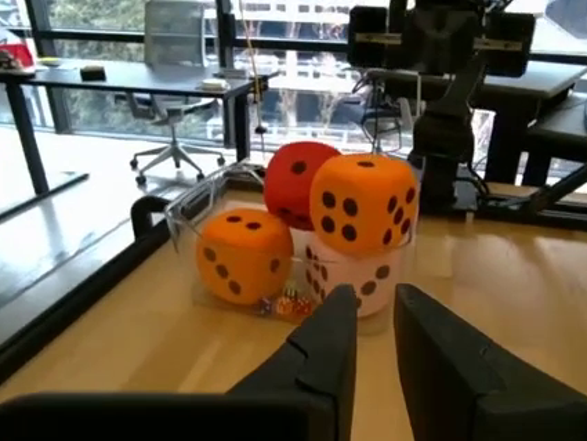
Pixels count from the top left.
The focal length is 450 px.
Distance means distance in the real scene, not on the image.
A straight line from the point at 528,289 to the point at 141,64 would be 108 inches long.
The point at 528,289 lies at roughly 20 inches from the camera.
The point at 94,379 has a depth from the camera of 15 inches.
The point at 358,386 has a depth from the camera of 15 inches.
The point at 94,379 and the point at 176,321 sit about 4 inches from each other.
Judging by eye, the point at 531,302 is 19 inches from the camera.
